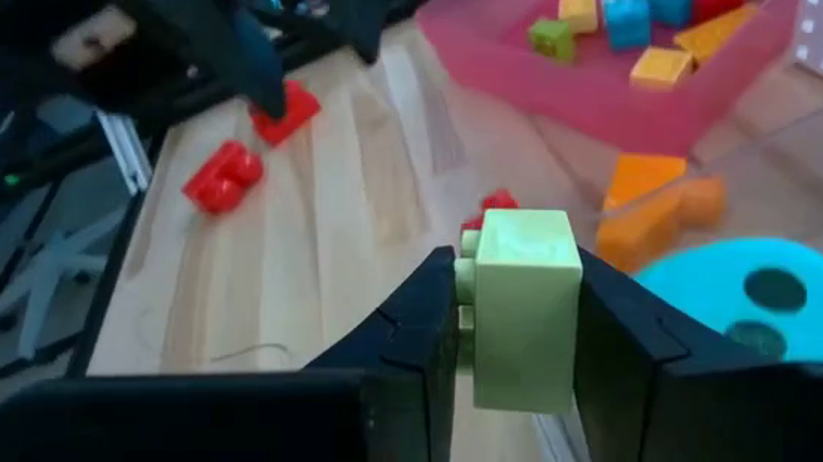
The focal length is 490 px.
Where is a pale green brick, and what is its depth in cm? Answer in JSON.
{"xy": [524, 304], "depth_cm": 8.9}
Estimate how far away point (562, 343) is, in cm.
9.0
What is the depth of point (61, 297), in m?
1.799
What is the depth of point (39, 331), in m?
1.695
